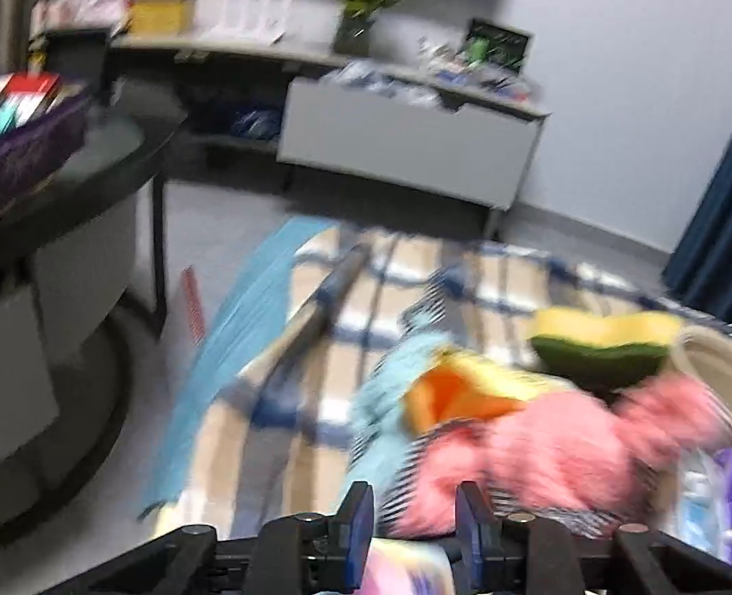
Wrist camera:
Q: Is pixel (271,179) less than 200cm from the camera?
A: Yes.
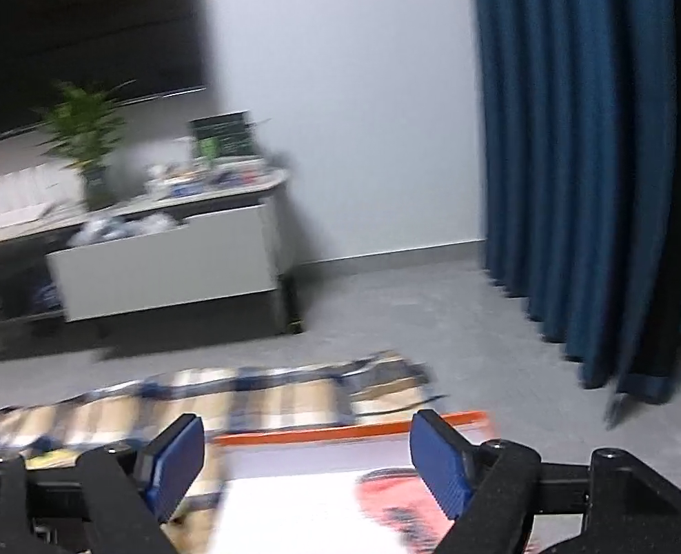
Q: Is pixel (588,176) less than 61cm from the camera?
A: No.
